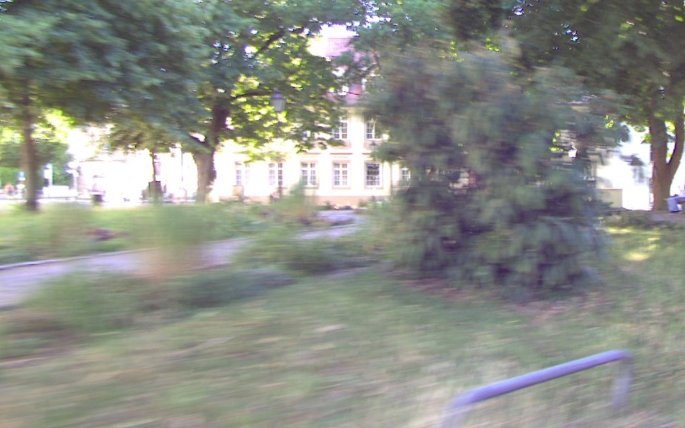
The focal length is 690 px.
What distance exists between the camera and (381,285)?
6.52 m

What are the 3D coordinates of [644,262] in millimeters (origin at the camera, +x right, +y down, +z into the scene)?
(3924, 612, 8625)

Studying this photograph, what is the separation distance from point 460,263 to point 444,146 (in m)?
1.18

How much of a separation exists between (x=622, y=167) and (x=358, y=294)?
151ft

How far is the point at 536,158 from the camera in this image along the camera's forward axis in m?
6.61

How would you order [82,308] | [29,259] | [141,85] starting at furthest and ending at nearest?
[141,85] > [29,259] > [82,308]

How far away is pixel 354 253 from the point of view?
900 centimetres

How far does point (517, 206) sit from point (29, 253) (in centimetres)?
619

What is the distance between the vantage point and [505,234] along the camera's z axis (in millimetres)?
6804

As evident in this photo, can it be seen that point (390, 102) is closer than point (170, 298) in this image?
No

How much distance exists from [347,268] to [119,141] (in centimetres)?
2168

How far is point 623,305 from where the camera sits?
6.71 metres

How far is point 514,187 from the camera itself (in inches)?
255

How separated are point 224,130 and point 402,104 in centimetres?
2860

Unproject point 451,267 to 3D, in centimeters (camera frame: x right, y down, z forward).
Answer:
(114, 53, 712)

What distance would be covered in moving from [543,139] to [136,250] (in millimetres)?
4044

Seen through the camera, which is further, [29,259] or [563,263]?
[29,259]

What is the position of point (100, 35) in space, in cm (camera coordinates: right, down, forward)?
(-599, -431, 1809)

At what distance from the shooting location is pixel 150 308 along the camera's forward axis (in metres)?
5.31

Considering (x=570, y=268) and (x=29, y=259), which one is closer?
(x=570, y=268)

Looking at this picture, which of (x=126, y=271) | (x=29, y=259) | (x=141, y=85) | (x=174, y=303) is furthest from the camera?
(x=141, y=85)

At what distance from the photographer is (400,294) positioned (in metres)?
6.38

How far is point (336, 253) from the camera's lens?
8.29 meters
